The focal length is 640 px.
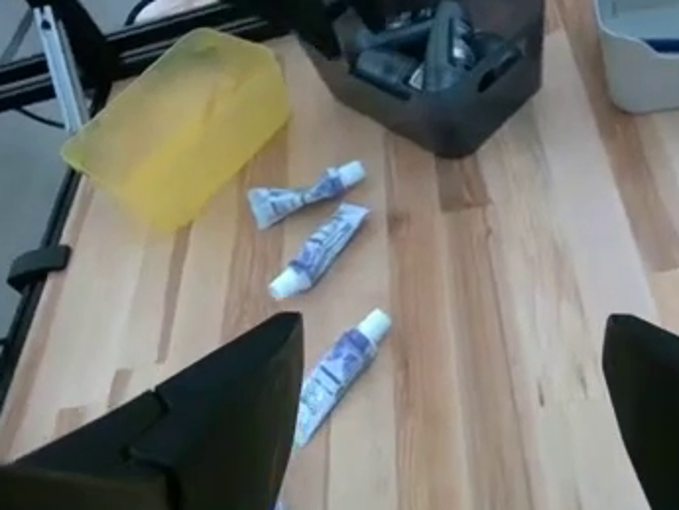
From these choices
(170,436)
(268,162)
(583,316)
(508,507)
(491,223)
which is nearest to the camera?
(170,436)

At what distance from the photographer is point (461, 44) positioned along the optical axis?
49.8 cm

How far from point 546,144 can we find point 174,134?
0.36 meters

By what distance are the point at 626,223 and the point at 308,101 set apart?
0.33 meters

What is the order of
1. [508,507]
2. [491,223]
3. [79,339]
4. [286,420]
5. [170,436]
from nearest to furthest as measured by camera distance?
[170,436] → [286,420] → [508,507] → [491,223] → [79,339]

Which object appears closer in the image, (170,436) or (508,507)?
(170,436)

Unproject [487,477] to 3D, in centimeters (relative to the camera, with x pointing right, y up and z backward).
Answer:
(8.8, -13.1, -37.5)

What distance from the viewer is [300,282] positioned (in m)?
0.48

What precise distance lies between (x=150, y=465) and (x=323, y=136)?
543 millimetres

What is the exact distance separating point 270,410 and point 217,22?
72.0 centimetres

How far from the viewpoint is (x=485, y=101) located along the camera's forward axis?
1.620 feet

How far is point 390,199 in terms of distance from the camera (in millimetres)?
520

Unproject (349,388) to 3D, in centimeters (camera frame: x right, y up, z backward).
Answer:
(0.8, -9.0, -43.7)

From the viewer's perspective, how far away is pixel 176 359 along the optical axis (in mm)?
502

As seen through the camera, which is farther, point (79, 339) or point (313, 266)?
point (79, 339)

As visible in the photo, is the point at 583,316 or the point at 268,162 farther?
the point at 268,162

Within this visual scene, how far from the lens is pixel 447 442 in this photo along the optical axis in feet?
1.29

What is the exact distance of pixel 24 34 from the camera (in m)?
2.85

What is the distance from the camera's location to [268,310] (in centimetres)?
49.9

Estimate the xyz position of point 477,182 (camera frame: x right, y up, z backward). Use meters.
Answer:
(0.110, 0.058, -0.500)

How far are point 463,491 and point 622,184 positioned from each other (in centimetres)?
24.7

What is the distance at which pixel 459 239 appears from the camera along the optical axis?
0.48m

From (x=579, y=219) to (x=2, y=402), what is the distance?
18.54 inches
